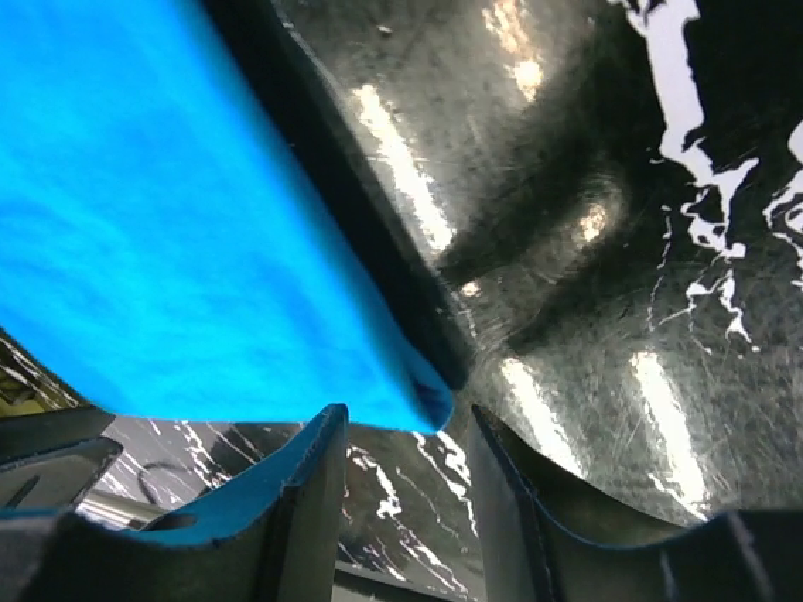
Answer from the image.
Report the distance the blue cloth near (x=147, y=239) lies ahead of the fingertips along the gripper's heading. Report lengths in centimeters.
approximately 4 cm
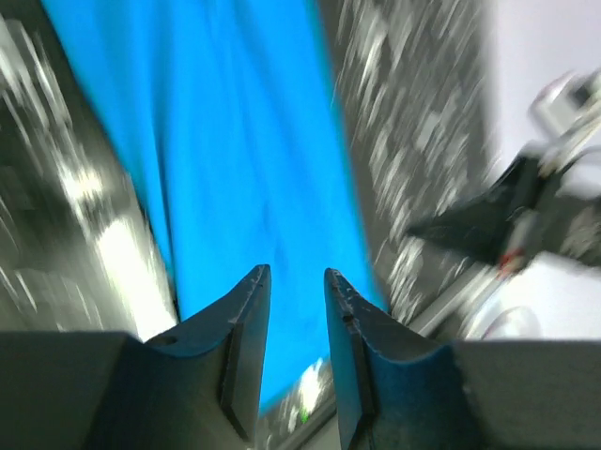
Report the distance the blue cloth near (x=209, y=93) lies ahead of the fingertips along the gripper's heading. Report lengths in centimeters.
approximately 16 cm
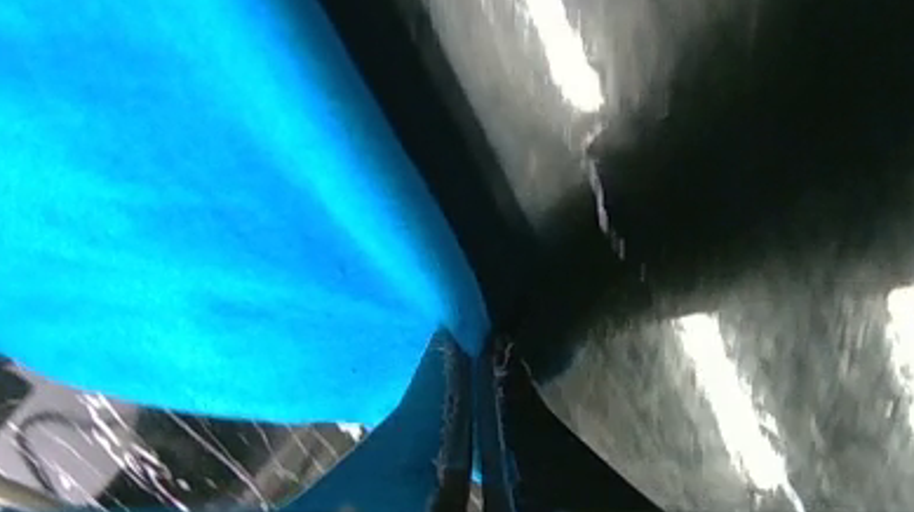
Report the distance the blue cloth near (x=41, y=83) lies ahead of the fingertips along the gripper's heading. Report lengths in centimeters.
approximately 3 cm
